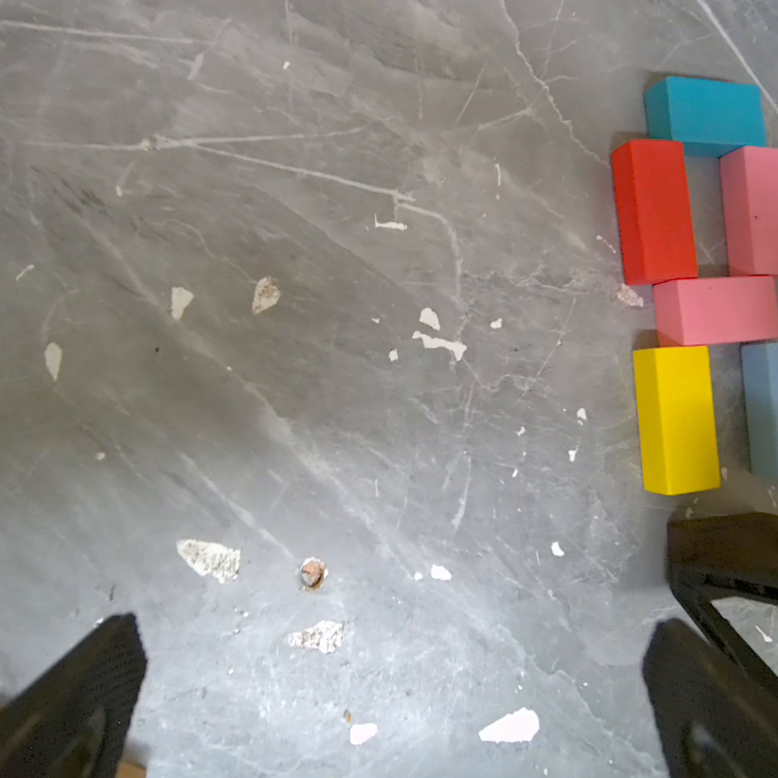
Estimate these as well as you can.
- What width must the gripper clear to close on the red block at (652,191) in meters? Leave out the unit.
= 0.034
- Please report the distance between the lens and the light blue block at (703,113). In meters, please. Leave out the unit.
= 0.249
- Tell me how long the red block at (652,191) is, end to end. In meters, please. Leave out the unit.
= 0.061
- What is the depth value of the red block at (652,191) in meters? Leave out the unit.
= 0.237
